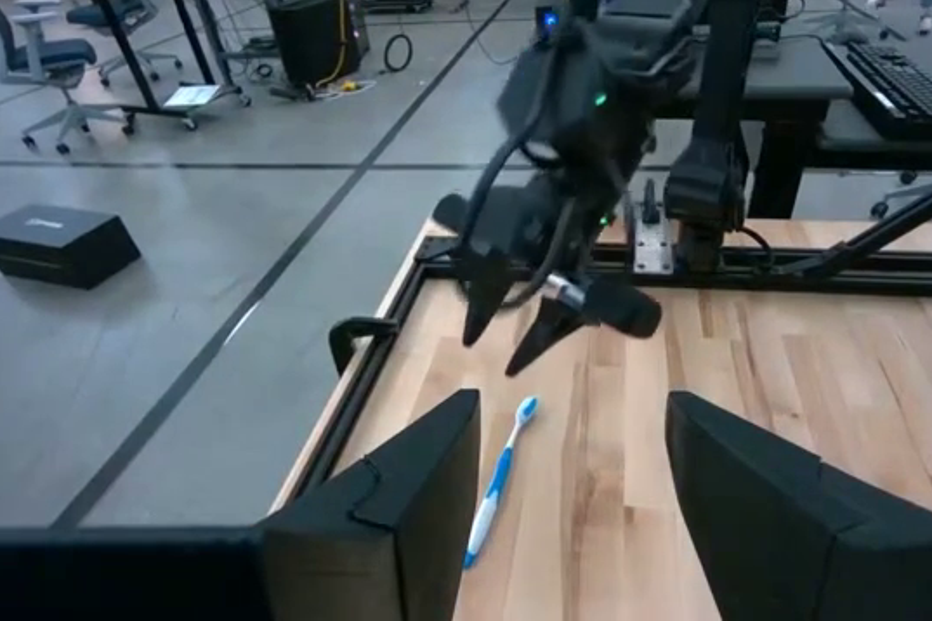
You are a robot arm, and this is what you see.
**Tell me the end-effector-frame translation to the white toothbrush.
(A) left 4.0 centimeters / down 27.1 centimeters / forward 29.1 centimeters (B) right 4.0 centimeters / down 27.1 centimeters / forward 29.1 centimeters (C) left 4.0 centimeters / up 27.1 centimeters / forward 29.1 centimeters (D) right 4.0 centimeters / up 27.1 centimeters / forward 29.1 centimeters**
A

